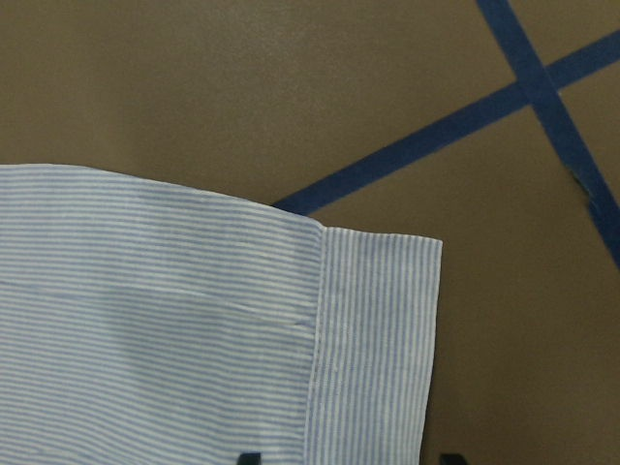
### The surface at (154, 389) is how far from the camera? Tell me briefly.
Looks like 6.9 inches.

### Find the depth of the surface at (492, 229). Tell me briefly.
Maybe 6.4 inches.

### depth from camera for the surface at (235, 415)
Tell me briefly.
6.5 inches.

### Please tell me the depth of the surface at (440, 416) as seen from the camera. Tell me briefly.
6.4 inches, roughly.

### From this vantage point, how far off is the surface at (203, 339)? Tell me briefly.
6.7 inches from the camera.

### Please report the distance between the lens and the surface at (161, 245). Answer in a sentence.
I'd estimate 7.1 inches.

